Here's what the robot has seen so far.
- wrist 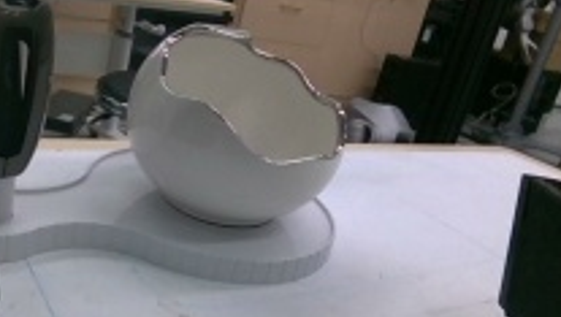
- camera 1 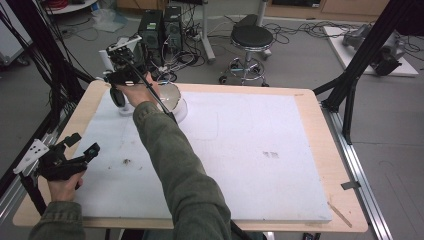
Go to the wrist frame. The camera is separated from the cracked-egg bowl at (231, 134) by 31 cm.
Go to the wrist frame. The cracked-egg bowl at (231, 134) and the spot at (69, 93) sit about 205 cm from each other.
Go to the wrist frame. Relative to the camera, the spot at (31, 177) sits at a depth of 35 cm.
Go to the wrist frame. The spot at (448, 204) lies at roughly 55 cm from the camera.
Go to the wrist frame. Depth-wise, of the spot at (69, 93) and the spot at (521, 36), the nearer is the spot at (69, 93).
